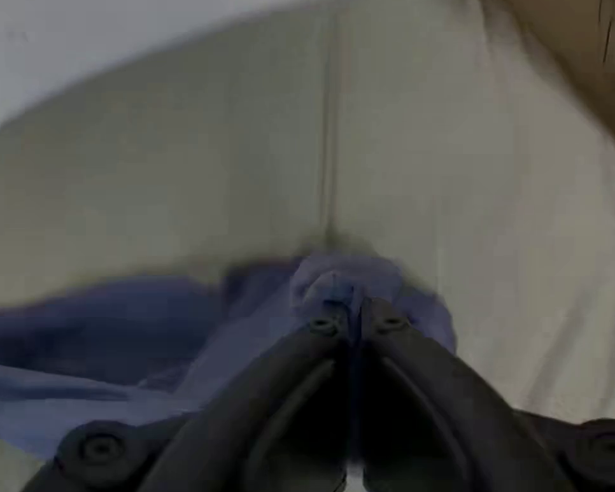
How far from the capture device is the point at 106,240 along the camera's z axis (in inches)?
15.28

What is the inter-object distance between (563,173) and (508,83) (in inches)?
5.45

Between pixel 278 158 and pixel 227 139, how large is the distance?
0.077 metres

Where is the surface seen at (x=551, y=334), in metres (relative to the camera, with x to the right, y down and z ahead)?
(0.188, 0.082, 0.243)

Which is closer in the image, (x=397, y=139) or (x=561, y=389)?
(x=561, y=389)

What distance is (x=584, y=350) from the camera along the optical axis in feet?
0.750

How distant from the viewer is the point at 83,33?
540 mm

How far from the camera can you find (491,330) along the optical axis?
0.259 metres

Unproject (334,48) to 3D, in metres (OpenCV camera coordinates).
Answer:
(0.033, -0.267, 0.439)

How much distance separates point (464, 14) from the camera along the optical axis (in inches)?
16.39

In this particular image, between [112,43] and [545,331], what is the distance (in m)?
0.807

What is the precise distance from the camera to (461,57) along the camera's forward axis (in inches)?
15.01

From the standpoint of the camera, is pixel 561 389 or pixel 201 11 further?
pixel 201 11

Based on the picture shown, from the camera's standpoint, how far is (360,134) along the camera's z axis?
36.6 cm

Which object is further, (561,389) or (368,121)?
(368,121)

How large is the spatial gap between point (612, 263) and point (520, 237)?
94 millimetres

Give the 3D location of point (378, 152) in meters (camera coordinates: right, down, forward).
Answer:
(0.072, -0.093, 0.351)

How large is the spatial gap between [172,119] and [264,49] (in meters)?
0.170

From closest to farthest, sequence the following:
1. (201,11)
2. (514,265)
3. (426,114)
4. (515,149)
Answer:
(514,265)
(515,149)
(426,114)
(201,11)

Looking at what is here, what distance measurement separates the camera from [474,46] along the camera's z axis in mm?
385

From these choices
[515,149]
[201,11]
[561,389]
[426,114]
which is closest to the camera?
[561,389]

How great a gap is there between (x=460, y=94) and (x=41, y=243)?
1.869 ft

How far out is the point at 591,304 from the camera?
0.240 metres
